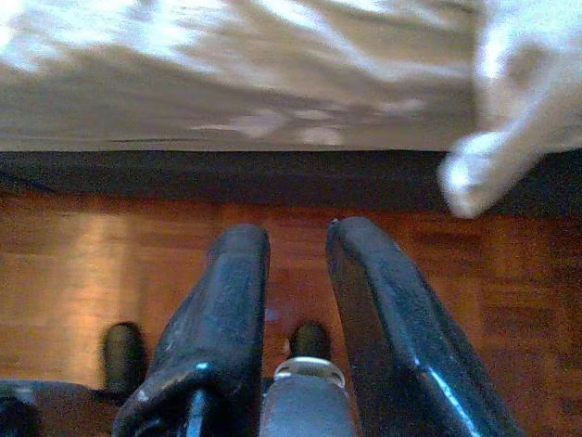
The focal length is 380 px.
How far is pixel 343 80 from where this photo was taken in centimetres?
33.0

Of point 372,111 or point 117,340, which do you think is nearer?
point 372,111

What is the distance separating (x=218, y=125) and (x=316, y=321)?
0.40m

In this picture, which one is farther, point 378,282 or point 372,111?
point 372,111

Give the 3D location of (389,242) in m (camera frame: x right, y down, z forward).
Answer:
(0.021, 0.005, 0.081)

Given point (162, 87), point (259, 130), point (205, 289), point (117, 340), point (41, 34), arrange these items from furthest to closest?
point (117, 340), point (259, 130), point (162, 87), point (41, 34), point (205, 289)

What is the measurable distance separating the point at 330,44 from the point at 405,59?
0.205 ft

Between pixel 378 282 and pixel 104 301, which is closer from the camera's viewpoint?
pixel 378 282

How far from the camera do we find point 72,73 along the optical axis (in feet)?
1.09

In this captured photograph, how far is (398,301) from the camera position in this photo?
0.208 feet

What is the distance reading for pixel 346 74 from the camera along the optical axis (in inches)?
12.77

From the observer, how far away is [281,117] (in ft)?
1.30

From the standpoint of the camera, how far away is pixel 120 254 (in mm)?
681

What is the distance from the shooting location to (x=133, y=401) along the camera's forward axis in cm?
5.9

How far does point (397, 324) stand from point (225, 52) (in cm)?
30.8

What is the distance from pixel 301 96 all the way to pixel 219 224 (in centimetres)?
38.8

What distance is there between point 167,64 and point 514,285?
69.6 centimetres

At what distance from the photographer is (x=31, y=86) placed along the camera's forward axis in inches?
13.71

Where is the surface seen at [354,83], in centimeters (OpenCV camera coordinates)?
(5.6, -12.1, 33.1)

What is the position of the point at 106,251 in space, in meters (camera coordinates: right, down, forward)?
(-0.343, 0.062, 0.679)

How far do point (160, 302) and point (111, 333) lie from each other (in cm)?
9.6

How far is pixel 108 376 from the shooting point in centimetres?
57.7

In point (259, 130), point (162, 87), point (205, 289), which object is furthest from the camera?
point (259, 130)
